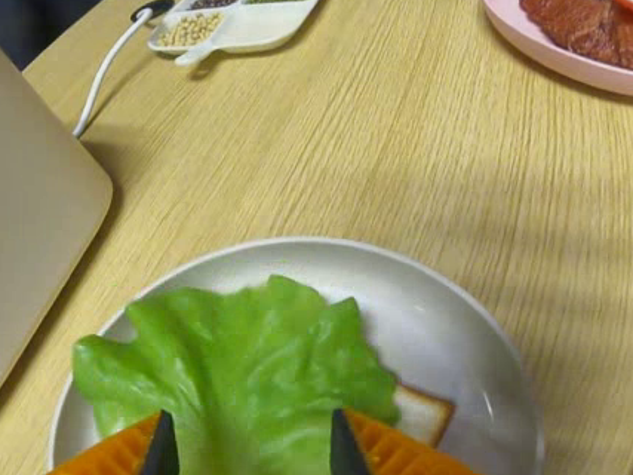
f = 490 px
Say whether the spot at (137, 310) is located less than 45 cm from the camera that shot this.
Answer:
Yep.
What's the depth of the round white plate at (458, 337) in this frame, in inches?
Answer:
Around 7.5 in.
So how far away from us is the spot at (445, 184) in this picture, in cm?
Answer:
Around 26.0 cm.
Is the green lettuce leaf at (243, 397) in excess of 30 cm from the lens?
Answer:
Nope.
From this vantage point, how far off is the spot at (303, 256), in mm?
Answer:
224 mm, roughly.
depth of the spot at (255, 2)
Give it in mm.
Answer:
Around 402 mm.
